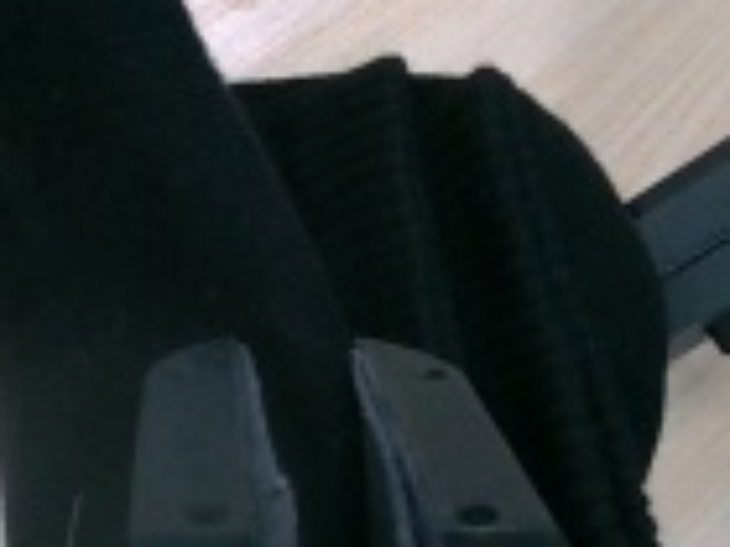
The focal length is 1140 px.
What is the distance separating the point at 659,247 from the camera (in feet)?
0.576

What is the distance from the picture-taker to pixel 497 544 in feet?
0.248

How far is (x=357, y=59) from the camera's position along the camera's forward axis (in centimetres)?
20.1

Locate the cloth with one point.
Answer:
[127, 184]

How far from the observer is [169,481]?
0.260ft

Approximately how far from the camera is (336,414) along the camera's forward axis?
0.098m

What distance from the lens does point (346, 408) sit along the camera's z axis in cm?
9.8

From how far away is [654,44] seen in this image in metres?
0.225

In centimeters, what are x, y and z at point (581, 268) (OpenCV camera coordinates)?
(2.7, 0.0, 15.3)

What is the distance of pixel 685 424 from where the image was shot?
20.0 centimetres
